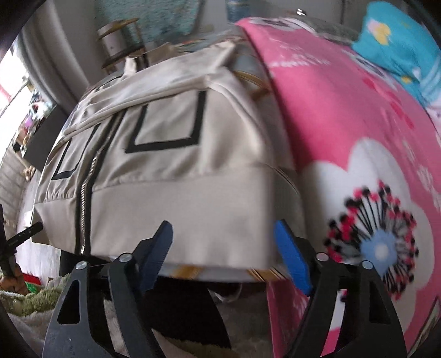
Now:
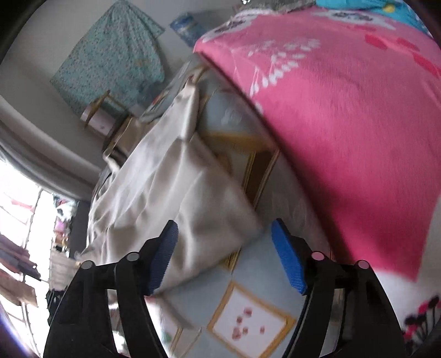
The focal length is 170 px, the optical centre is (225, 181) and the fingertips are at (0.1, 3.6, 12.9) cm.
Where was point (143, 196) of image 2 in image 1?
[161, 90]
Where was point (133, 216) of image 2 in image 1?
[145, 100]
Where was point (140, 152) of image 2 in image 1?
[169, 64]
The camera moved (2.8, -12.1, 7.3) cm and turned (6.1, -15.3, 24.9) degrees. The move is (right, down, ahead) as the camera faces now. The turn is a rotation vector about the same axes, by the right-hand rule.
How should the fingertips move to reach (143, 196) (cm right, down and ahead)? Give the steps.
Match in image 1: (161, 90)
Lens distortion: too large to triangulate
Depth by eye ≈ 23.1 cm
Right of the camera ≈ -12.2 cm
Down from the camera ≈ 2.3 cm
Offset = (right, down, depth) − fingertips = (-12.2, 2.3, 23.1) − (0.1, 3.6, 12.9) = (-12.3, -1.3, 10.2) cm
Between the fingers? no
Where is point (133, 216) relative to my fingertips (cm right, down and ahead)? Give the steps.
Match in image 1: (145, 100)
Lens distortion: too large to triangulate
Depth by eye ≈ 22.7 cm
Right of the camera ≈ -13.9 cm
Down from the camera ≈ 5.4 cm
Offset = (right, down, depth) − fingertips = (-13.9, 5.4, 22.7) − (0.1, 3.6, 12.9) = (-14.0, 1.8, 9.8) cm
Between the fingers? no
